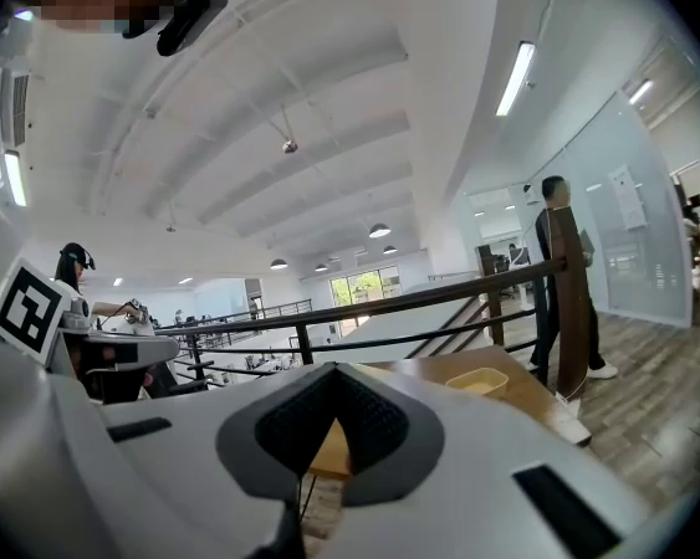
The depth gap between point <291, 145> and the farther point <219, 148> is 0.35 m.
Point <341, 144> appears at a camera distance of 3.21 m.
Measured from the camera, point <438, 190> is 2.87 m away.
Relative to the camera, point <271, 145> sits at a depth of 2.81 m.
